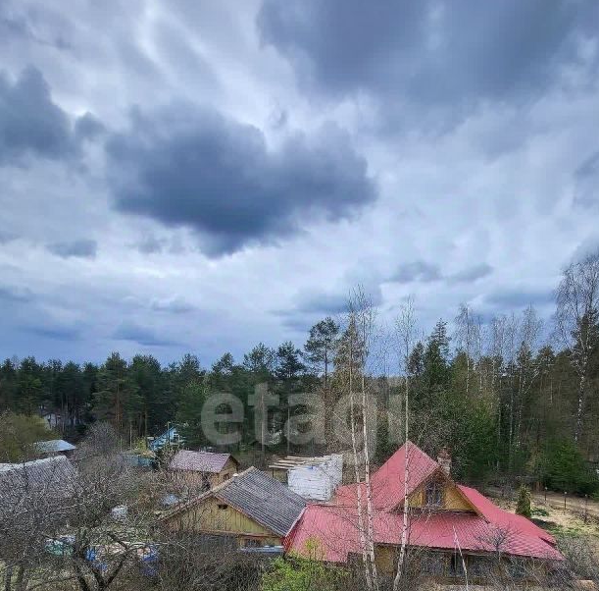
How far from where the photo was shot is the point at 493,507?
61.7 ft

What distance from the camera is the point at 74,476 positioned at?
12.8m

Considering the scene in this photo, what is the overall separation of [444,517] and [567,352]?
2325 centimetres

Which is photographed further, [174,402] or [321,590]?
[174,402]

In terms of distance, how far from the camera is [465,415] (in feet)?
83.1

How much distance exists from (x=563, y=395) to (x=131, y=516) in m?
30.2

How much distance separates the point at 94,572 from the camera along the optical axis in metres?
9.09

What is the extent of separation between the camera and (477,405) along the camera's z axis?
27132 mm

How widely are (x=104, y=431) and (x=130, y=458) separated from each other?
608 cm

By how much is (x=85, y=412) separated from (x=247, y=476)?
43.7 meters

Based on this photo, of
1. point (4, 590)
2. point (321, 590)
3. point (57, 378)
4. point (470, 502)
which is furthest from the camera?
point (57, 378)

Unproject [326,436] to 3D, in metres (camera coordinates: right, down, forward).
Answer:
(1.46, 7.51, 23.38)

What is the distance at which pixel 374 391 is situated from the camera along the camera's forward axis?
14.4 meters

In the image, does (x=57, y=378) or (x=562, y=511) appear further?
(x=57, y=378)

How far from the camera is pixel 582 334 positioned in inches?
1143

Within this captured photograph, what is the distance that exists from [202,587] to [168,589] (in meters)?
1.15

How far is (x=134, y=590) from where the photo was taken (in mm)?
11202

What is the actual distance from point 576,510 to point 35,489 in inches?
1036

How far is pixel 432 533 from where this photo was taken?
15650 millimetres

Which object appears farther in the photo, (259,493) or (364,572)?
(259,493)

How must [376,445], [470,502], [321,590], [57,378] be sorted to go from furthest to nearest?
1. [57,378]
2. [376,445]
3. [470,502]
4. [321,590]

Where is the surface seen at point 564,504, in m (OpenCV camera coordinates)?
(14.98, 11.85, 24.83)

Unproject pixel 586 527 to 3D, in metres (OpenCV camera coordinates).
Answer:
(13.77, 11.17, 21.03)
